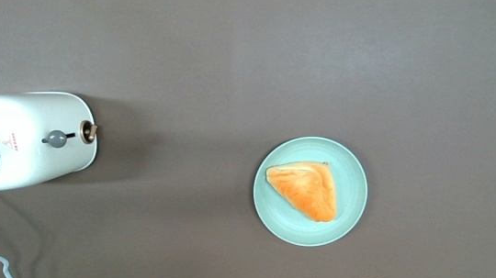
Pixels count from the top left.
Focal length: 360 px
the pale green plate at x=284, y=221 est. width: 8 inches.
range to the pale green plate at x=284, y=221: 25 inches.
